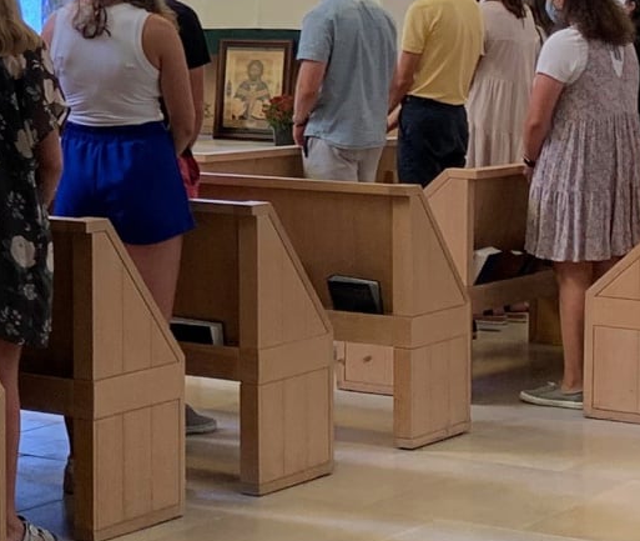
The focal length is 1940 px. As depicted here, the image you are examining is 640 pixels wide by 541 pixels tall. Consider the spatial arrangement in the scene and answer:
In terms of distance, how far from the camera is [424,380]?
5.89m

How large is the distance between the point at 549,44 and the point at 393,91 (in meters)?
0.99

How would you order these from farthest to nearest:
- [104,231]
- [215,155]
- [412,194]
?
[215,155]
[412,194]
[104,231]

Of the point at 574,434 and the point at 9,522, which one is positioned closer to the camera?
the point at 9,522

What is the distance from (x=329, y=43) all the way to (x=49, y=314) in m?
2.46

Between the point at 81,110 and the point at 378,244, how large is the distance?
1133 millimetres

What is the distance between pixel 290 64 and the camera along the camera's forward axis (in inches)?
376

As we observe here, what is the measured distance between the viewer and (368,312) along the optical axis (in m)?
5.83

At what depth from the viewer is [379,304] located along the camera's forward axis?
5.81 meters

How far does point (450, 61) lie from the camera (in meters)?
7.13

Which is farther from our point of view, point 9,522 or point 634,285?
point 634,285

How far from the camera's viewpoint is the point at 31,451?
231 inches

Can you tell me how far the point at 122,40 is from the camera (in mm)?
4946

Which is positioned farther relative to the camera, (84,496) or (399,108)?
(399,108)

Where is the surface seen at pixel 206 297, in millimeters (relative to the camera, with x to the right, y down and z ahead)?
(-316, 76, 5398)

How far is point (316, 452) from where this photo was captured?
5511mm

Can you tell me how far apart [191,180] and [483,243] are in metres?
1.35

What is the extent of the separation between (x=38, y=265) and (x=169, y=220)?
69 centimetres

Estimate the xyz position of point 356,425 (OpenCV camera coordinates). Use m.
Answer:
(0.12, 0.50, 6.25)

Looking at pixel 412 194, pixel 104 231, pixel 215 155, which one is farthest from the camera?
pixel 215 155

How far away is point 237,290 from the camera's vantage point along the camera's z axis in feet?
17.5

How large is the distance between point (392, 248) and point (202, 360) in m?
0.74

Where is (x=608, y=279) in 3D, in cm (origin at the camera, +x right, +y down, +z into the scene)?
(93, 3, 630)
